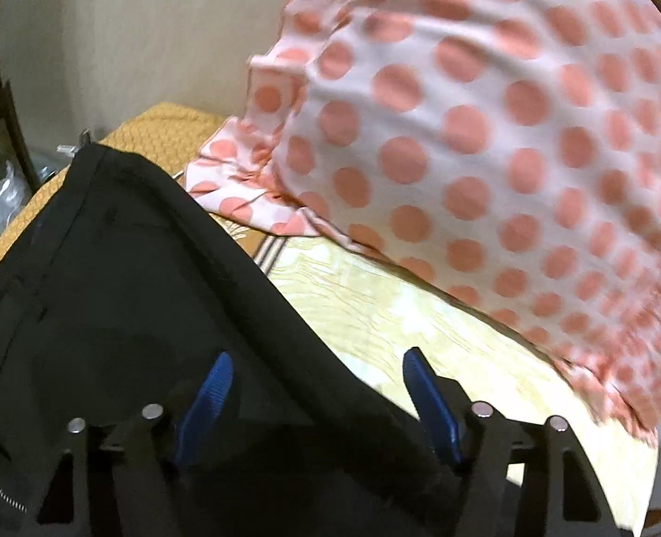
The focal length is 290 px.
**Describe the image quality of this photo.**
Slightly soft and grainy, with uneven indoor lighting.

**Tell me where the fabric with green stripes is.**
No green stripes; the fabric at upper right has coral-pink polka dots.

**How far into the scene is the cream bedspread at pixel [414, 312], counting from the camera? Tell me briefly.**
The cream bedspread at pixel [414, 312] sits 20.1 centimetres from the camera.

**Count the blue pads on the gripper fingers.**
There are two blue pads.

